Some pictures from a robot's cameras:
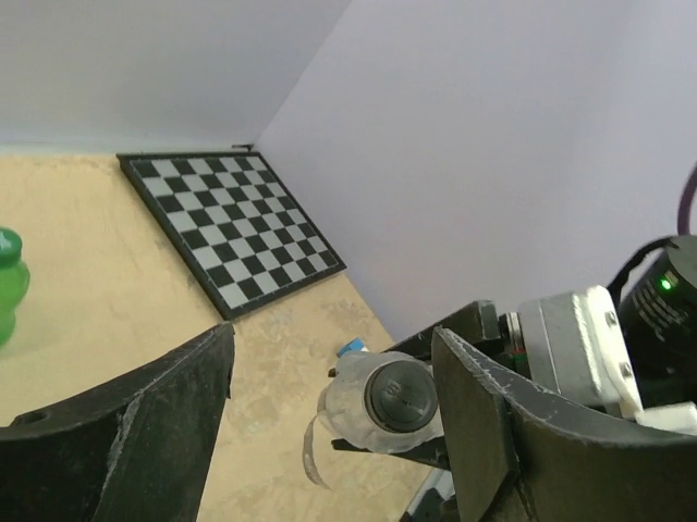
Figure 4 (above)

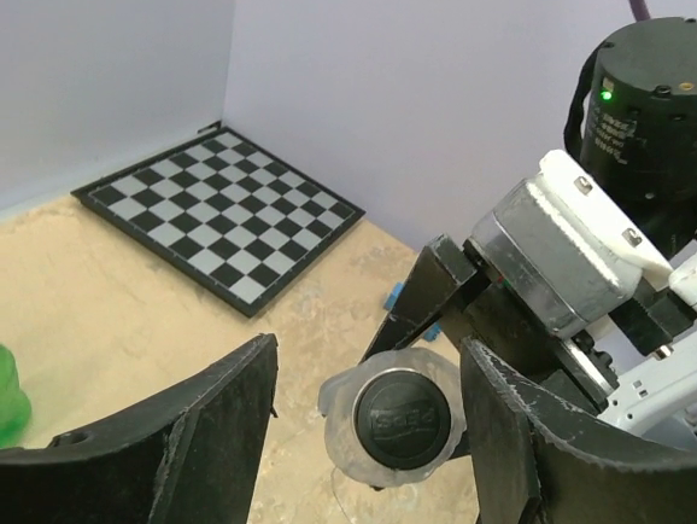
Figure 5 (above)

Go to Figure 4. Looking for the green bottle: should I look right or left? left
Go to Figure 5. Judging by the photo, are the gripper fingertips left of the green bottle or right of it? right
